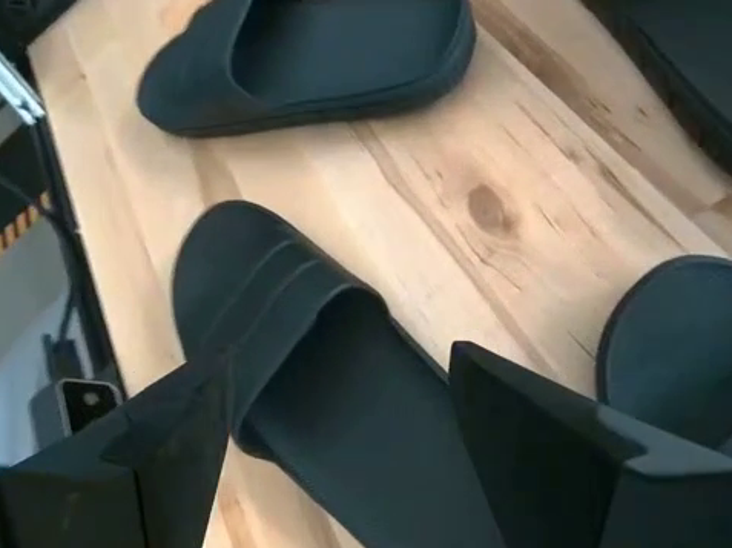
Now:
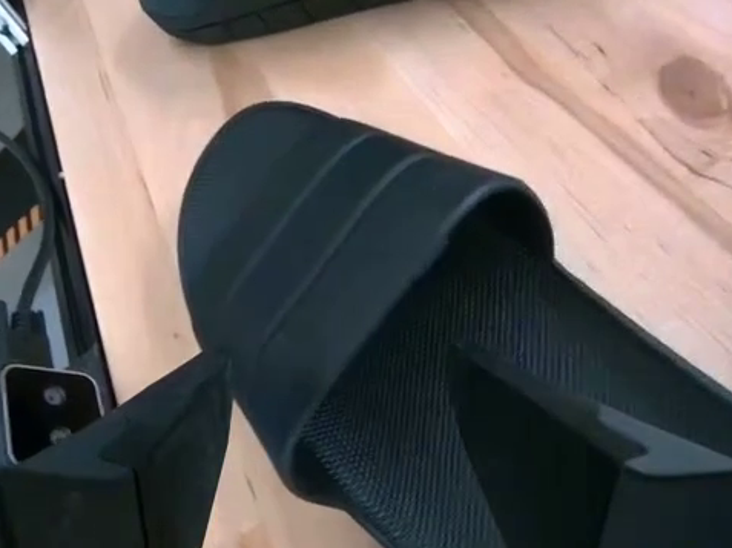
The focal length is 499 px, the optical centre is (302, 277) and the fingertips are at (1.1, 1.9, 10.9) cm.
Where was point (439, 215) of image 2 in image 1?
[318, 300]
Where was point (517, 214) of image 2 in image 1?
[363, 297]
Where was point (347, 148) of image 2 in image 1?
[275, 249]
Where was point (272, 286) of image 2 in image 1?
[231, 334]
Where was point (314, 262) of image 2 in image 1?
[254, 321]
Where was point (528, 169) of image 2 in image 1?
[392, 253]
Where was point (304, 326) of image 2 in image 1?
[247, 358]
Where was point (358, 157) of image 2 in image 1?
[281, 257]
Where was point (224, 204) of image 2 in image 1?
[202, 278]
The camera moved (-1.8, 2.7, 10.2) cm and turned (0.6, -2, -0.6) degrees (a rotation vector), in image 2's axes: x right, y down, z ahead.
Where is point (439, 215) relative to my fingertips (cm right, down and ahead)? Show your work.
Match in image 1: (318, 300)
Lens distortion: small
Corrected for the turn = (318, 300) rotated by (-0.6, 2, 0.6) degrees = (335, 306)
Shift in x = 335 - 439 = -104 px
Pixels from centre = 335 - 302 = 33 px
Depth = (focal length * move right - pixels from centre * move ahead) / shift = (499 * (-1.8) - 33 * 10.2) / (-104) = (-898.2 - 336.6) / (-104) = -1234.8 / (-104) = 11.9 cm
Right of the camera = (x - centre x) * depth / focal length = (439 - 302) * 11.9 / 499 = 3.3 cm
Down from the camera = (y - centre y) * depth / focal length = (215 - 277) * 11.9 / 499 = -1.5 cm
From the fingertips = (right, down, depth) - fingertips = (3.3, -1.5, 11.9) - (1.1, 1.9, 10.9) = (2.2, -3.4, 1.0) cm
Would closing now pinch that exact spot? no
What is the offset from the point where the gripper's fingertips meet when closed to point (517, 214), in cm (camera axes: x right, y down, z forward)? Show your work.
Match in image 1: (363, 297)
Lens distortion: small
Corrected for the turn = (363, 297) rotated by (-0.6, 2, 0.6) degrees = (381, 303)
Shift in x = 381 - 517 = -136 px
Pixels from centre = 381 - 302 = 79 px
Depth = (focal length * move right - pixels from centre * move ahead) / shift = (499 * (-1.8) - 79 * 10.2) / (-136) = (-898.2 - 805.8) / (-136) = -1704 / (-136) = 12.5 cm
Right of the camera = (x - centre x) * depth / focal length = (517 - 302) * 12.5 / 499 = 5.4 cm
Down from the camera = (y - centre y) * depth / focal length = (214 - 277) * 12.5 / 499 = -1.6 cm
From the fingertips = (right, down, depth) - fingertips = (5.4, -1.6, 12.5) - (1.1, 1.9, 10.9) = (4.3, -3.5, 1.6) cm
Would closing now pinch that exact spot? no
